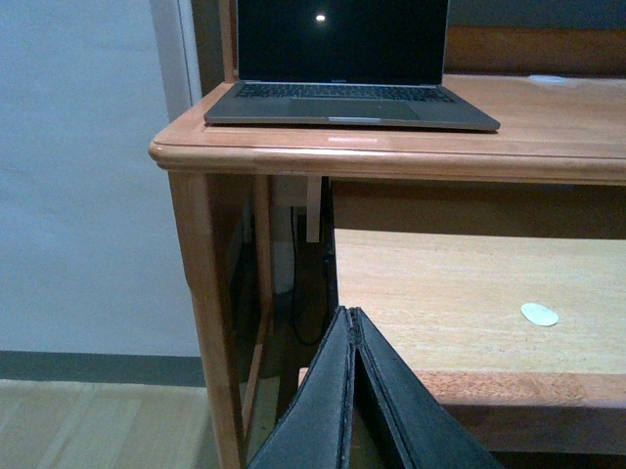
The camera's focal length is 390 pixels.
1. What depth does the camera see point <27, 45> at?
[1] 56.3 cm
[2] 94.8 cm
1
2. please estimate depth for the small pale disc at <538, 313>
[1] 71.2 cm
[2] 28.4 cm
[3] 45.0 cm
2
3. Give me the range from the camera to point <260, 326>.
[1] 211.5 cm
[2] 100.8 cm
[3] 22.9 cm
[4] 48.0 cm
2
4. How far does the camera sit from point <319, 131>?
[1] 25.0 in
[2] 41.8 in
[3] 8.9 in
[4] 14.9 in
4
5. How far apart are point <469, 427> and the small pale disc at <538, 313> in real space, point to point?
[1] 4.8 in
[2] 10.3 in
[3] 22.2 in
1
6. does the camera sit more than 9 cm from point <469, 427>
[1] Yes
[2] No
1
